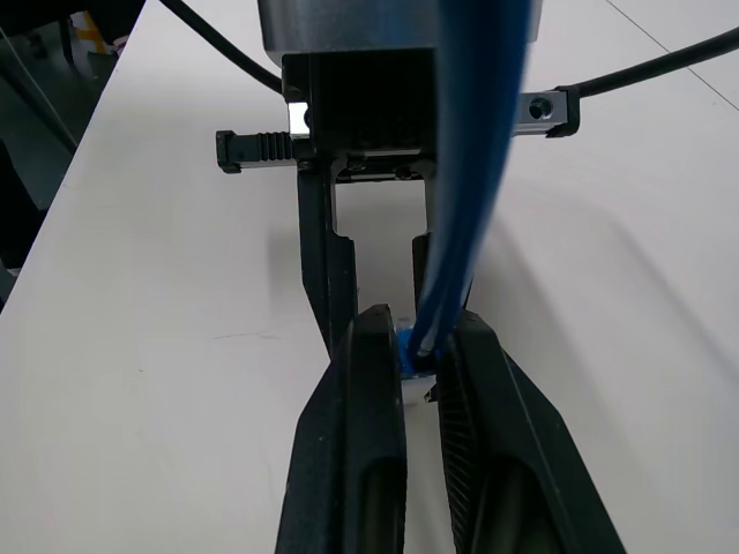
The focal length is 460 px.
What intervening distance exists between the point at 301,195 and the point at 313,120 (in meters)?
0.02

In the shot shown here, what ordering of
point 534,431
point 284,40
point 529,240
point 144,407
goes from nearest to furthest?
1. point 534,431
2. point 284,40
3. point 144,407
4. point 529,240

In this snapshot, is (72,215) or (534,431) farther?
(72,215)

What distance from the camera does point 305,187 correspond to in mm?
132

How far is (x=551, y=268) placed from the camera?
0.19 metres

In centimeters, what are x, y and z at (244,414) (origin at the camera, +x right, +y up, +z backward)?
(-3.9, -4.5, -15.0)

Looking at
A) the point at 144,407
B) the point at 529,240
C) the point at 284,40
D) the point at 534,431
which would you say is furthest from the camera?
the point at 529,240

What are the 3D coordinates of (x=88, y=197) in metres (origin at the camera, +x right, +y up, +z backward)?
(-0.132, 0.039, -0.217)

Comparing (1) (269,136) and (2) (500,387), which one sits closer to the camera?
(2) (500,387)

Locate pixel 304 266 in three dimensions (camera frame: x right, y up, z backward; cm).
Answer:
(-1.7, 0.4, -13.1)

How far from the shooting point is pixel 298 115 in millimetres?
120

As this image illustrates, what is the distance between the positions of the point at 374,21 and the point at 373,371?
0.06 metres

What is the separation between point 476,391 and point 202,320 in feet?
0.43

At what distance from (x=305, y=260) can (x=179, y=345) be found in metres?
0.07

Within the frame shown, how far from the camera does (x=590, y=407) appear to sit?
156 mm

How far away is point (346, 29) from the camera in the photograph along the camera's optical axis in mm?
81

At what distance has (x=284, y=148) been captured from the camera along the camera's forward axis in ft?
0.46

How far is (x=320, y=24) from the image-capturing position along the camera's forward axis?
0.08 meters

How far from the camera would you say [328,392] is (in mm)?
70

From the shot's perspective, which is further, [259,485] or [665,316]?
[665,316]

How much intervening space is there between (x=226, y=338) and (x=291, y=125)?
0.08 m

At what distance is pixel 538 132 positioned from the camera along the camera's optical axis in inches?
5.28

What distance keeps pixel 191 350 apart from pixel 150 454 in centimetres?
3.7
